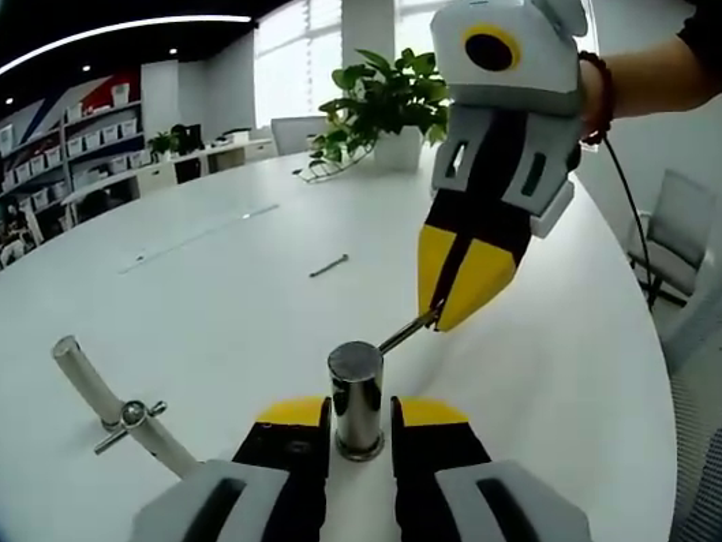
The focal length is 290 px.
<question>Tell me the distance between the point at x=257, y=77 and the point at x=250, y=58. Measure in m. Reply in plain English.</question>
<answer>The Euclidean distance from the point at x=257, y=77 to the point at x=250, y=58 measures 0.43 m.</answer>
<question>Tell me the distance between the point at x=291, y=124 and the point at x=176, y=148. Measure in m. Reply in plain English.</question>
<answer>The Euclidean distance from the point at x=291, y=124 to the point at x=176, y=148 measures 2.12 m.</answer>
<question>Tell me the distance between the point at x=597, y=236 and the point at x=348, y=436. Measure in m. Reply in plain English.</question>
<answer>The Euclidean distance from the point at x=597, y=236 to the point at x=348, y=436 measures 0.52 m.</answer>
